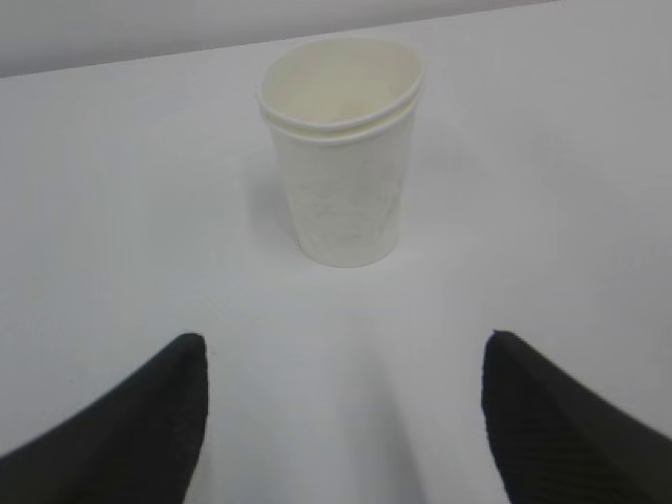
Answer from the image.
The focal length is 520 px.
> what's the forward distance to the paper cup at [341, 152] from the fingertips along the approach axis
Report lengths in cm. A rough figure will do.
9
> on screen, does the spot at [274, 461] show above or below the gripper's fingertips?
below
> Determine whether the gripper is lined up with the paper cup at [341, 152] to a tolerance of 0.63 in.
no
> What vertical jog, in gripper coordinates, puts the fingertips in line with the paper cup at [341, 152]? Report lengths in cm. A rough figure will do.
3 up
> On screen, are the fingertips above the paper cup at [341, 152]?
no
